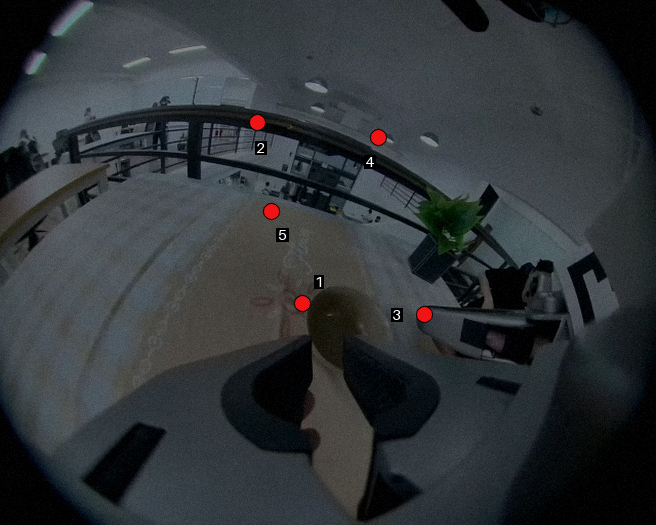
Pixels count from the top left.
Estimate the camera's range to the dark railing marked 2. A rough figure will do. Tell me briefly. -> Depth: 449 mm.
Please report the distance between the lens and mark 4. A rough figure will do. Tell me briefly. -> Maybe 4819 mm.
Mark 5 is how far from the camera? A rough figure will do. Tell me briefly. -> Approximately 400 mm.
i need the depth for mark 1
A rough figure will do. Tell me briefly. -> I'd estimate 236 mm.
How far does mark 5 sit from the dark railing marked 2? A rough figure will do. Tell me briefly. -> It's about 416 mm.
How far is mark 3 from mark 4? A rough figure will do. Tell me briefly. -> It's about 6911 mm.
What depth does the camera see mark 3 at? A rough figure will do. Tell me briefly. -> 132 mm from the camera.
